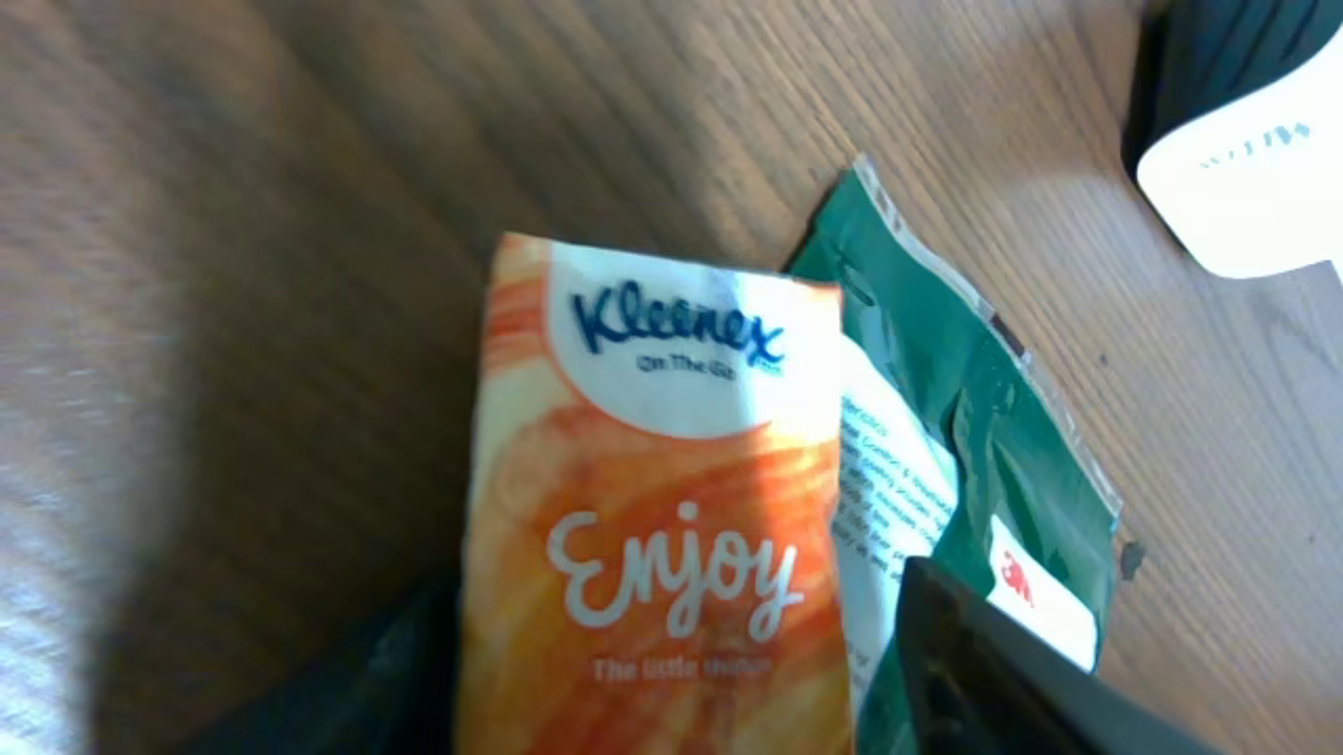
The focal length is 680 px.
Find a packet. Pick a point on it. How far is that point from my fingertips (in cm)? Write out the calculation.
Where the fingertips would meet: pixel (663, 624), depth ≈ 9.5 cm
Packet: pixel (655, 632), depth ≈ 7.5 cm
Ahead = object depth - fingertip depth = 7.5 - 9.5 = -2.0 cm
Right of the fingertips ≈ -0.1 cm
Down from the fingertips ≈ -0.6 cm
Distance = sqrt(ahead^2 + right^2 + down^2) = sqrt((-2.0)^2 + (-0.1)^2 + (-0.6)^2) = 2.1 cm
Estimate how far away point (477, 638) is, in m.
0.07
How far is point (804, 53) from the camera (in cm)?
15.5
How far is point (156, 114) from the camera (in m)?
0.09
